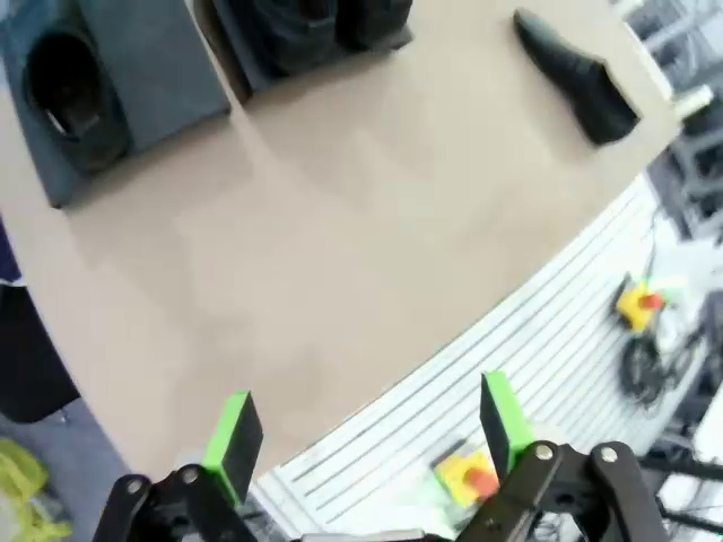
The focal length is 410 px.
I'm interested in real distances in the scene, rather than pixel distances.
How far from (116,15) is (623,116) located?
0.693m

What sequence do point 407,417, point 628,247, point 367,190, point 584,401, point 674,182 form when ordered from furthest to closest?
point 674,182 > point 628,247 > point 584,401 > point 407,417 > point 367,190

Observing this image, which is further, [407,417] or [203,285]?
[407,417]

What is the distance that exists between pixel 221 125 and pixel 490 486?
59.6cm

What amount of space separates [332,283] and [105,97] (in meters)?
0.300

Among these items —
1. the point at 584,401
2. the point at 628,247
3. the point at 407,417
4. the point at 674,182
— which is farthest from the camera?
the point at 674,182

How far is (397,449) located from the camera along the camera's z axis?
59.7cm

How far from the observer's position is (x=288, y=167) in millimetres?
450

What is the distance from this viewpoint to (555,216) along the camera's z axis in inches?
21.85

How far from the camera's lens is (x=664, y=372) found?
0.773 metres

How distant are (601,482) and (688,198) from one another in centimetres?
287.9

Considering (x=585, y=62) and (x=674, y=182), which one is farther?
(x=674, y=182)

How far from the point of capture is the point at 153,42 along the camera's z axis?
13.03 inches

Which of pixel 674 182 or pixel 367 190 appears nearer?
pixel 367 190

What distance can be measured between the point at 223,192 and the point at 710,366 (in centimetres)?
280.7

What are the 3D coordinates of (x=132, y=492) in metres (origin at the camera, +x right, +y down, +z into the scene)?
(-0.059, 0.054, 0.082)

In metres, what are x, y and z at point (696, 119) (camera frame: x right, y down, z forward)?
(2.088, -1.006, 1.831)

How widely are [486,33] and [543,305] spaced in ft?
1.578

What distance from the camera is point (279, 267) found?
439 millimetres

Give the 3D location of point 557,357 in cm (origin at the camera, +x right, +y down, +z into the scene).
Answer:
(35.8, 14.7, 70.0)

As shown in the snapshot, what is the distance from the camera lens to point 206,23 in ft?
1.342

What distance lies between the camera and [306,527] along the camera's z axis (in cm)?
54.1

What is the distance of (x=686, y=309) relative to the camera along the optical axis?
71.8 centimetres
